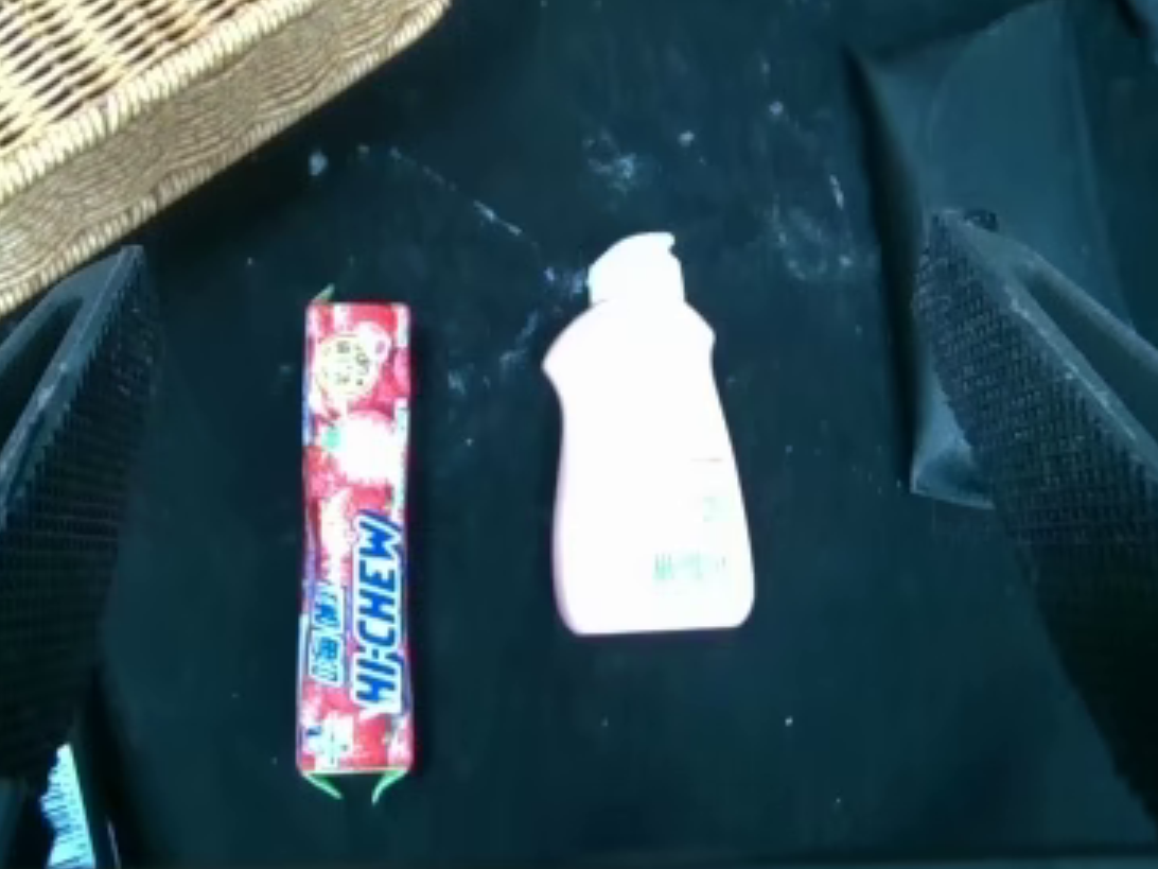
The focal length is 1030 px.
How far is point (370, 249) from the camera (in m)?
0.322
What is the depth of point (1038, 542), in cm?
9.8
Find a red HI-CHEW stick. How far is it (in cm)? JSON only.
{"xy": [357, 730], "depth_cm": 26.2}
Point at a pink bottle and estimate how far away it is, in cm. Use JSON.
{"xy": [653, 574], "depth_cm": 27.3}
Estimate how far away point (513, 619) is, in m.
0.294
